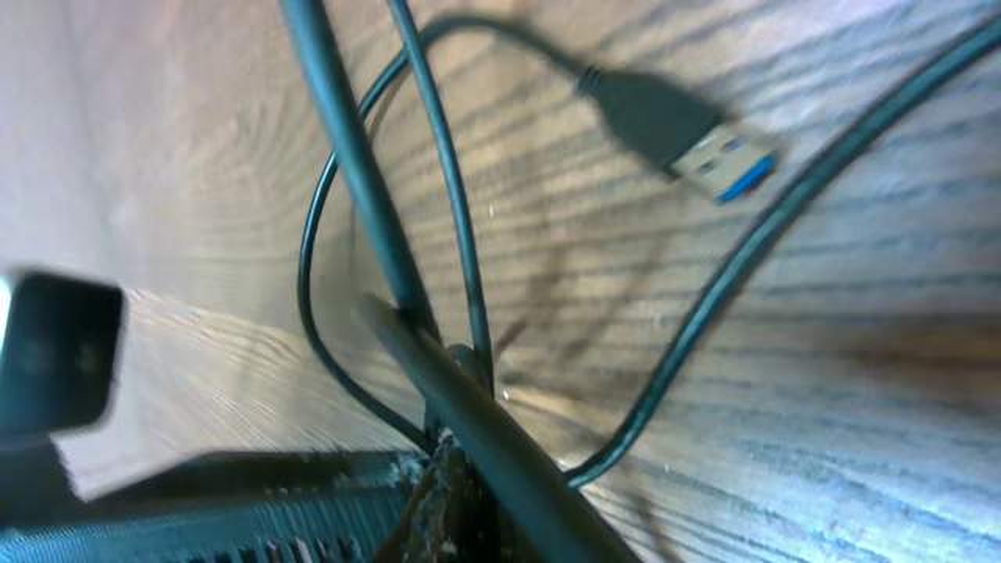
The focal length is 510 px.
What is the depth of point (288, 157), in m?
0.246
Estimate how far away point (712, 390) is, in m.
0.115
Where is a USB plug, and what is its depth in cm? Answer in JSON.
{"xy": [665, 122], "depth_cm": 11.3}
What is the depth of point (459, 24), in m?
0.153
